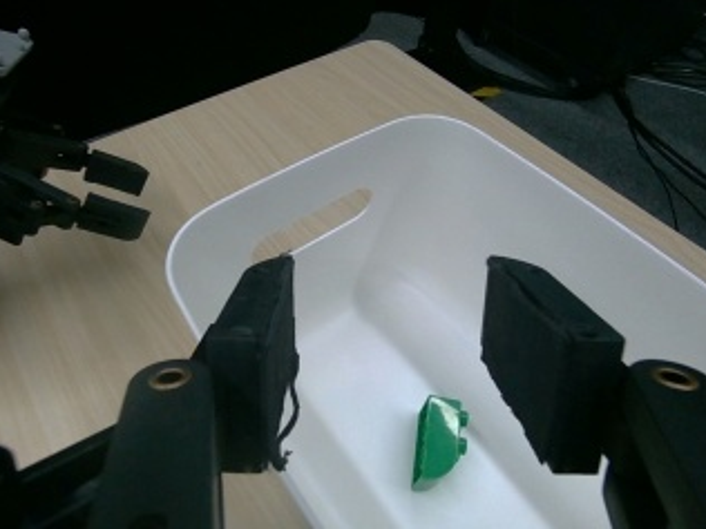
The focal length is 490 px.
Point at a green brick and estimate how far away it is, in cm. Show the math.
Position in the image: (439, 438)
Edges: (437, 480), (444, 398)
Size in the image = sqrt((444 - 437)^2 + (480 - 398)^2) = 82 px
Real size ≈ 4.5 cm
Depth = focal length * real size / size in the image = 490 * 4.5 / 82 = 26.9 cm
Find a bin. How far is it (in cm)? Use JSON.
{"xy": [208, 233], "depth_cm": 22.7}
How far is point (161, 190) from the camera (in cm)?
43.9
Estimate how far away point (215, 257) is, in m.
0.240
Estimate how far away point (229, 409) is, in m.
0.073
